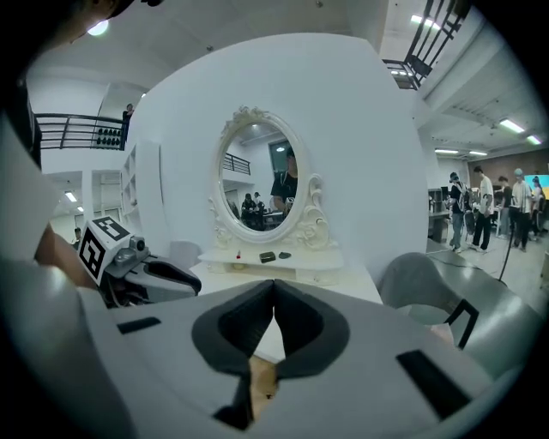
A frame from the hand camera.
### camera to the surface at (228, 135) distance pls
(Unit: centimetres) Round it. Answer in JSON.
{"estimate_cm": 62}

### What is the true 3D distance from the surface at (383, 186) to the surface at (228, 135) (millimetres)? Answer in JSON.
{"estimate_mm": 798}

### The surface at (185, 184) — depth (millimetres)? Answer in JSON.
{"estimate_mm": 858}

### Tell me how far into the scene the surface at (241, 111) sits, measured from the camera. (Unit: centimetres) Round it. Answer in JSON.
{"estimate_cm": 53}

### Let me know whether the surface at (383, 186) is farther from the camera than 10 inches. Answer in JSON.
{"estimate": true}

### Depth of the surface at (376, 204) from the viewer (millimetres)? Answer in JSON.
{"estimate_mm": 459}

